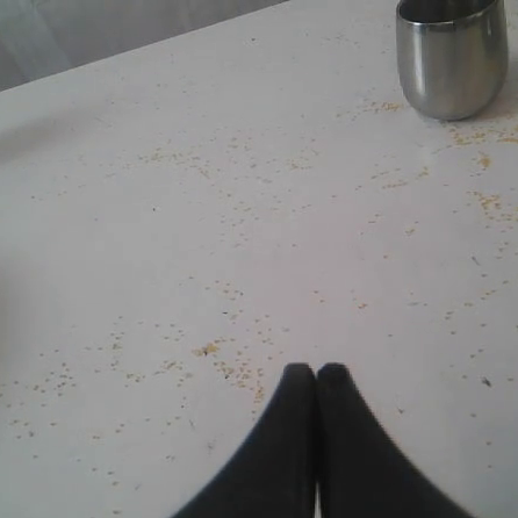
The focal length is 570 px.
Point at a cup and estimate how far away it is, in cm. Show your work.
Pixel: (451, 55)
Edge pixels: (397, 60), (508, 60)
Size in the image = 508 - 397 = 111 px
True size: about 7.2 cm
Depth = focal length * true size / size in the image = 570 * 7.2 / 111 = 37.0 cm
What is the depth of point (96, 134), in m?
0.539
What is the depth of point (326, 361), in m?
0.282
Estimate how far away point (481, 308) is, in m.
0.285
